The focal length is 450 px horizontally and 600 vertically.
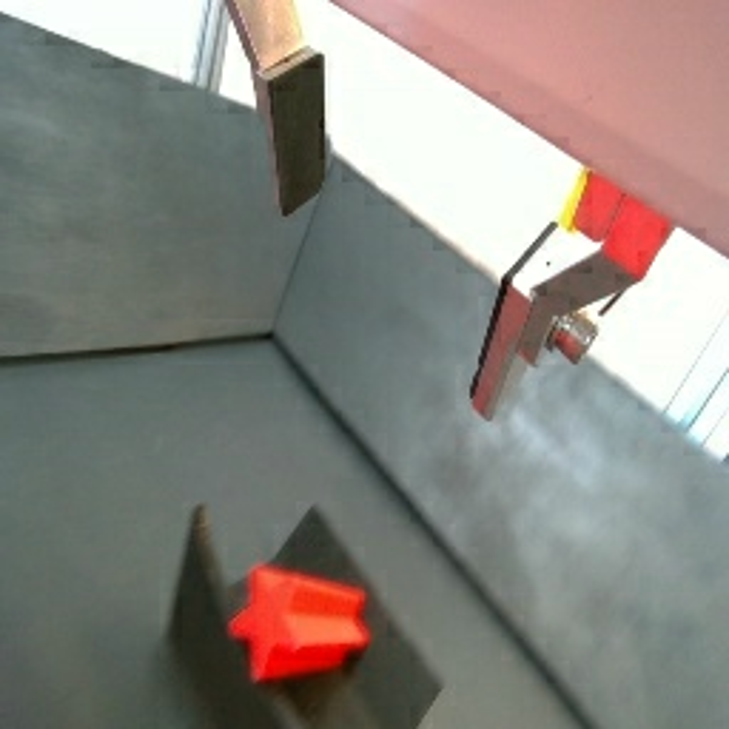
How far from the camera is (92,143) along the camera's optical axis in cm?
38.7

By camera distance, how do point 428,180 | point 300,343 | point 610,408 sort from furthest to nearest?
point 428,180 > point 300,343 > point 610,408

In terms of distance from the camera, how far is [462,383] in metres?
0.446

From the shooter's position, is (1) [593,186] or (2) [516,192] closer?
(1) [593,186]

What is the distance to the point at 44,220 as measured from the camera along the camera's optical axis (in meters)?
0.355

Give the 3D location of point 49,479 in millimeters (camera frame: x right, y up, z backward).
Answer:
(-199, -55, -287)

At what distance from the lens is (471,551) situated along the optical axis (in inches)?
15.12

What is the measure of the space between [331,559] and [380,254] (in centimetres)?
30.7

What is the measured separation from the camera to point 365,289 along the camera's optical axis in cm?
51.4

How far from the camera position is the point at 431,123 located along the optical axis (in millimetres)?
612

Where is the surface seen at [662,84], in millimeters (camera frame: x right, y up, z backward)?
(44, 31, -64)

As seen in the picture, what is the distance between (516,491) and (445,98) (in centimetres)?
41.0

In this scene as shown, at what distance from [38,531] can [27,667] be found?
0.216 feet

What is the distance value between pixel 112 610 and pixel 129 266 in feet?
0.791

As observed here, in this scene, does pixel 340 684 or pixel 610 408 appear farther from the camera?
pixel 610 408

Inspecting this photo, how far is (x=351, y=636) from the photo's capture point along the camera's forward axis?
251 mm

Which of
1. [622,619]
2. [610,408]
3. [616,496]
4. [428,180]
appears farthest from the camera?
[428,180]

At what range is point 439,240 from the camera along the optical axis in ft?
1.715

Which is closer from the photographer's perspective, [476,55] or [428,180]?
[476,55]

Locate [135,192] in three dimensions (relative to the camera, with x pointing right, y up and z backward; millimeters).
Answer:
(-205, 122, -412)

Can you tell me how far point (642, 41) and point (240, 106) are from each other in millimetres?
513

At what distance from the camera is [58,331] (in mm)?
357

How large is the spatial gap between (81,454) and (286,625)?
0.679ft
